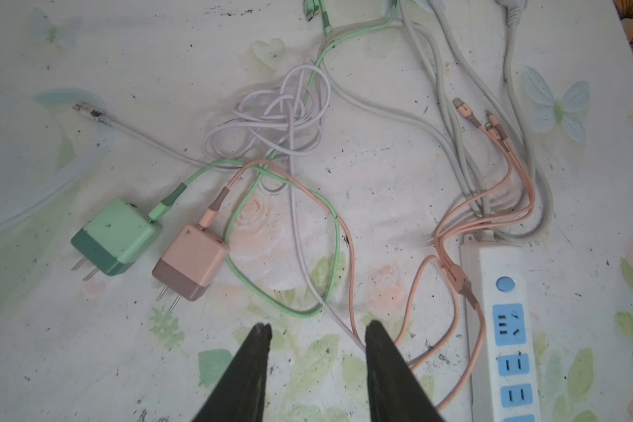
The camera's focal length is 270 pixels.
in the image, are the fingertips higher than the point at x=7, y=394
Yes.

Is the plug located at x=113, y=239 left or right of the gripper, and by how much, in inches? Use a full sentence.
The left/right gap between the gripper fingers and the plug located at x=113, y=239 measures 6.1 in left.

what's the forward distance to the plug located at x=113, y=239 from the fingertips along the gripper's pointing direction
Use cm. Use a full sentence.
Looking down the gripper's axis, the fingertips are behind the plug located at x=113, y=239 by 11.1 cm.

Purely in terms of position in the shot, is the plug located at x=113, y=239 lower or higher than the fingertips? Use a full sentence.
The plug located at x=113, y=239 is higher in the shot.

